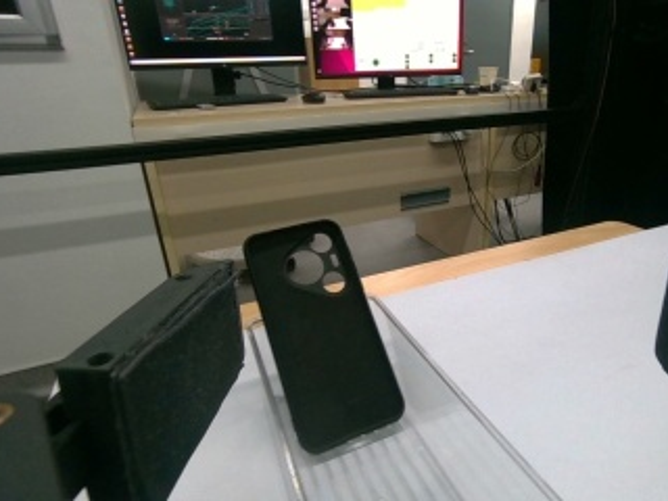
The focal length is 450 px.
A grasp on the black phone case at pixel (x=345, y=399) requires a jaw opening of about 76 mm.
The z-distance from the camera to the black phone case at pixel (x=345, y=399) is 321 mm.
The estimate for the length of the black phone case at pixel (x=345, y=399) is 164 mm.
